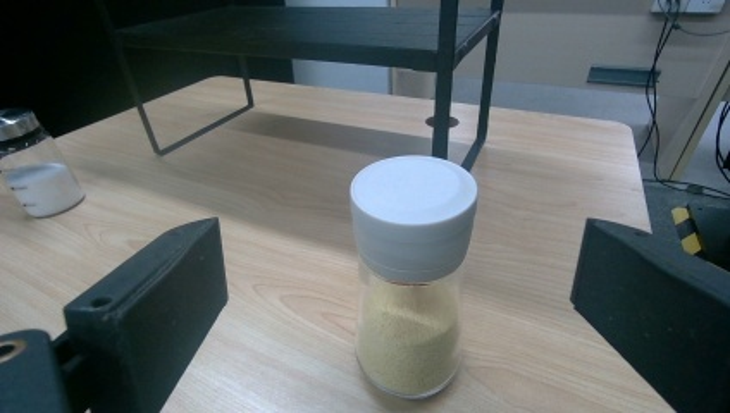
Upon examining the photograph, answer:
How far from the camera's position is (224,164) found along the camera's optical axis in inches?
23.90

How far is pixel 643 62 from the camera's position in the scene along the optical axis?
4.885 ft

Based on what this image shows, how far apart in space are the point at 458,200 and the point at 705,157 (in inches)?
84.37

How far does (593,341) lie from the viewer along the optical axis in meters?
0.308

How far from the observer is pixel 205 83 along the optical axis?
1015 mm

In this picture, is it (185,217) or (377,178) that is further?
(185,217)

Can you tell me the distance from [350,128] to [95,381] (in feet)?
2.219

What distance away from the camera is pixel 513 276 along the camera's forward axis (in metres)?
0.375

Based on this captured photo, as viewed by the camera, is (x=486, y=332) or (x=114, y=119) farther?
(x=114, y=119)

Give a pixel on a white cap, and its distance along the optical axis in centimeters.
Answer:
(412, 272), 22.3 centimeters

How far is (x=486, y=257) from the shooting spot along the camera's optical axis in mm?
401

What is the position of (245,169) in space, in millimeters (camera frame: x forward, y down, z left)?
(590, -58, 188)

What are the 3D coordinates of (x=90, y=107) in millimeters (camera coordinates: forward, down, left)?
(1167, -311, 862)

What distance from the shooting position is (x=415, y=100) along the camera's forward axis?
0.831 m

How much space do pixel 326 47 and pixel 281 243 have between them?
0.223m

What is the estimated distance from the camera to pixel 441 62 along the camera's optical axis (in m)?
0.368

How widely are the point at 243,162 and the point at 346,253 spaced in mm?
291

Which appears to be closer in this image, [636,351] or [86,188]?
[636,351]
